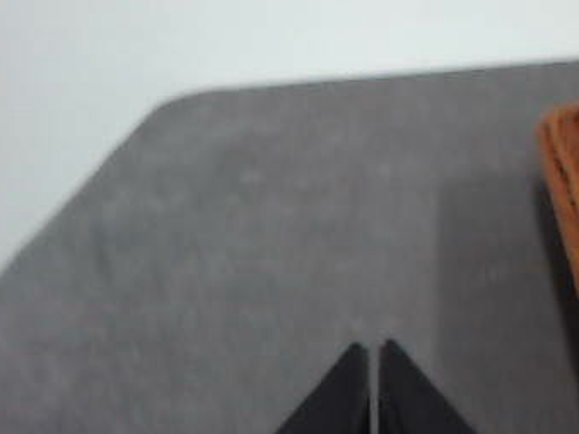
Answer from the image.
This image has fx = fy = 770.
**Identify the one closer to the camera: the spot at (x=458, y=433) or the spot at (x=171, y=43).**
the spot at (x=458, y=433)

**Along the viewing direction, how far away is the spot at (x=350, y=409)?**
0.100m

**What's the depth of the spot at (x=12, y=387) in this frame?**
0.396m

